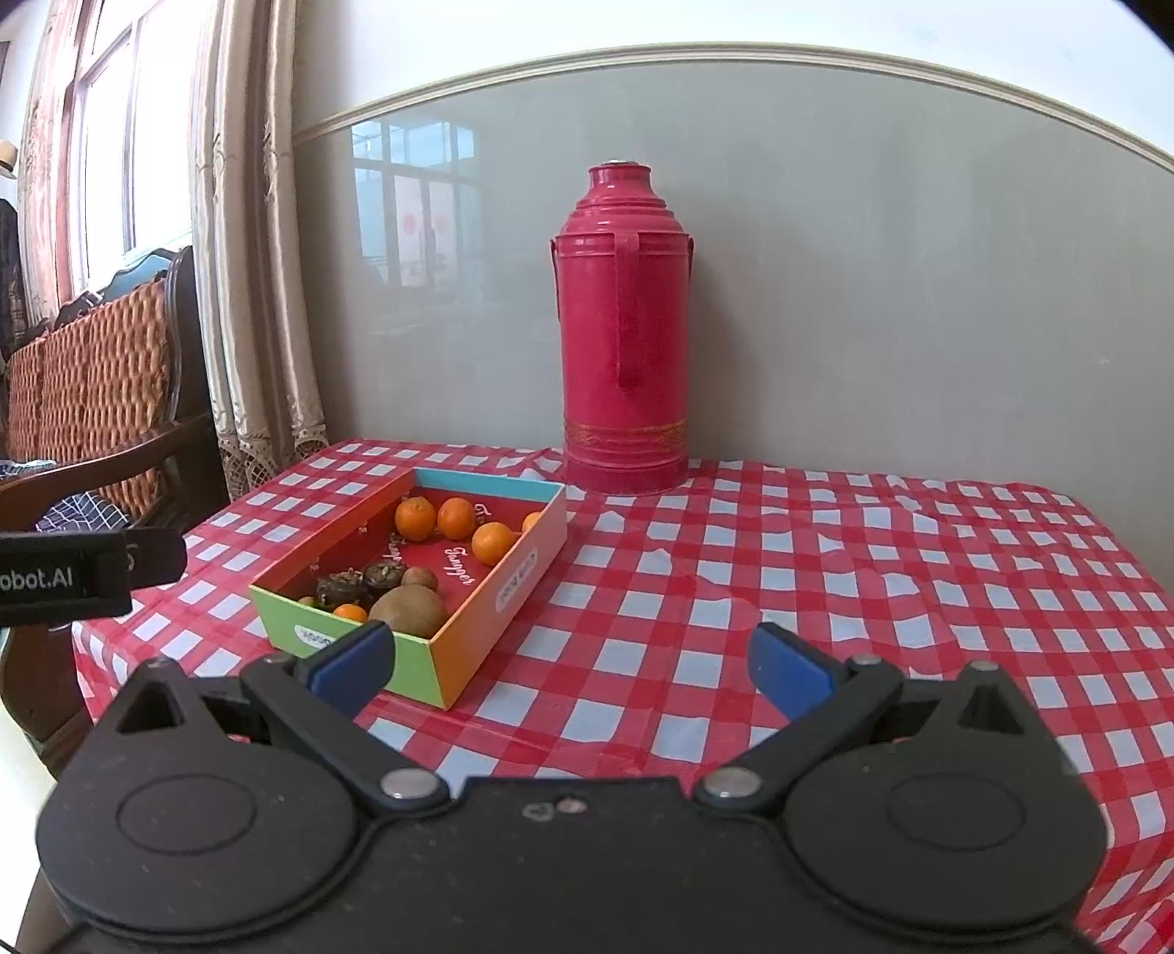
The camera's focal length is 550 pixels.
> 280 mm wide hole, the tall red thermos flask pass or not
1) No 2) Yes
2)
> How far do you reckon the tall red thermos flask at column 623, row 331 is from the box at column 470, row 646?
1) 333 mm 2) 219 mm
1)
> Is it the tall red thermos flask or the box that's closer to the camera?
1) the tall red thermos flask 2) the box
2)
